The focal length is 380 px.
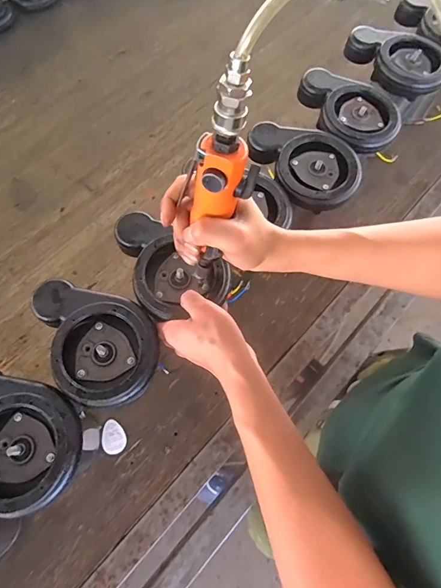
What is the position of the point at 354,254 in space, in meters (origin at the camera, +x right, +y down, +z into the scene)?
(0.125, -0.038, 0.360)

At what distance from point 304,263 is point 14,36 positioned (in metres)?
0.950

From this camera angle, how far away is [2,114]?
0.758 metres

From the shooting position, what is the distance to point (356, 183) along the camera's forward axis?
52.3 cm

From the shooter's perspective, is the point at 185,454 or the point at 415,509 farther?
the point at 185,454

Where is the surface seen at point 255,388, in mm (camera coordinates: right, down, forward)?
(33, 89, 362)

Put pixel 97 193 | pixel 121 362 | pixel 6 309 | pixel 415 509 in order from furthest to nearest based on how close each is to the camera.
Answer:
pixel 97 193 → pixel 6 309 → pixel 121 362 → pixel 415 509

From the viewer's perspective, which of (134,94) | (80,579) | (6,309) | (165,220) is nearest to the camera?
(165,220)

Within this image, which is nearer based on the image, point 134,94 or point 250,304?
point 250,304

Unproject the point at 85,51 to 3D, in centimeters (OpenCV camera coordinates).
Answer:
(-31.6, -56.8, 83.2)

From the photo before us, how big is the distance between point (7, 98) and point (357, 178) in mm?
750

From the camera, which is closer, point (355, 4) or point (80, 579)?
point (80, 579)

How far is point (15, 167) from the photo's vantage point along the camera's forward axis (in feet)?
2.339

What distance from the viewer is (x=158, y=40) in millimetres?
873

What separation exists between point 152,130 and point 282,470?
0.691m

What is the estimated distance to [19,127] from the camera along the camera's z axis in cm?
75.2

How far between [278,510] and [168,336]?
0.646 feet

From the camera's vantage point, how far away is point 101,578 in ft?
1.650

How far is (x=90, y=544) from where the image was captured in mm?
518

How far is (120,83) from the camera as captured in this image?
31.58 inches

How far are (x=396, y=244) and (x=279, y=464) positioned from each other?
8.63 inches

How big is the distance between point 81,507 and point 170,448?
144 mm

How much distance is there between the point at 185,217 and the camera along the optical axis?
1.150 feet
